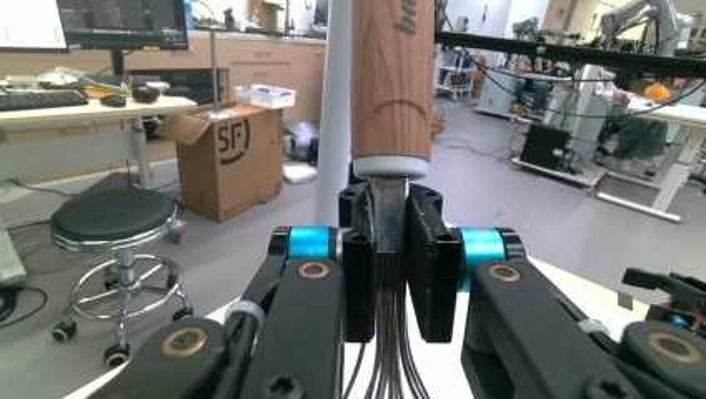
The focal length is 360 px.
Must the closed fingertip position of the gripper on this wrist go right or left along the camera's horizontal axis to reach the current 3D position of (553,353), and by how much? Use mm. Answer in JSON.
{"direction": "right", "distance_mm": 19}

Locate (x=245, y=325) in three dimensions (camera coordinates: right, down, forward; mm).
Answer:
(-19, 22, 62)

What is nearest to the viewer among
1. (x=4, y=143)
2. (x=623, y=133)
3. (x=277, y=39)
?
(x=4, y=143)

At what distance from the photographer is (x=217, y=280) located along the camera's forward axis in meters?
1.475

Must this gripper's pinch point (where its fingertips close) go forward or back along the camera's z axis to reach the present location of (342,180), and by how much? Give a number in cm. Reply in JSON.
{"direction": "forward", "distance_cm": 10.5}

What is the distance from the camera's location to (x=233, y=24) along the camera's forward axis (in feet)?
9.085

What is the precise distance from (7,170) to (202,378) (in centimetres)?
194.5

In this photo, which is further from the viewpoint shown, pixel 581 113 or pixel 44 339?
pixel 581 113

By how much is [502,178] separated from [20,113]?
112.68 inches

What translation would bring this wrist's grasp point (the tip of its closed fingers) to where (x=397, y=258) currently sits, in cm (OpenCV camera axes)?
(0.2, 0.8, -2.0)

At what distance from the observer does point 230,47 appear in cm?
261.1

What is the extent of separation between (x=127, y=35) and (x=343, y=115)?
176.0cm

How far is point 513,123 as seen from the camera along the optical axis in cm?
484.8

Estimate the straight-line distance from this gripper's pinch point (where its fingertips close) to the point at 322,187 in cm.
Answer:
11.3

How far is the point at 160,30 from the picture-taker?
1600 millimetres

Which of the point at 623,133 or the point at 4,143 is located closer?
the point at 4,143

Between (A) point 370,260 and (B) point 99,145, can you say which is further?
(B) point 99,145

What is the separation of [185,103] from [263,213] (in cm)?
76.0

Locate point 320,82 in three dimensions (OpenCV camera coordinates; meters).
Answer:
(-0.309, -1.105, 3.412)

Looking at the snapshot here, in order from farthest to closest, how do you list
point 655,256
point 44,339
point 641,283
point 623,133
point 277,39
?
point 623,133, point 277,39, point 655,256, point 44,339, point 641,283

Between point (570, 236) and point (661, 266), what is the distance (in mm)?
447

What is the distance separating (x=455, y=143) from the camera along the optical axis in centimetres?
366.9

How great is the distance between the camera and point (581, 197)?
2.717 m

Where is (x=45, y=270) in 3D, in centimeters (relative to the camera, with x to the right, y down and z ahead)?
(-121.7, 28.2, 141.9)

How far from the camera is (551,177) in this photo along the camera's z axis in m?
3.065

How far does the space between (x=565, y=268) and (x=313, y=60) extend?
101.96 inches

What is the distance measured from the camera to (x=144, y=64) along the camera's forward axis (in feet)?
7.245
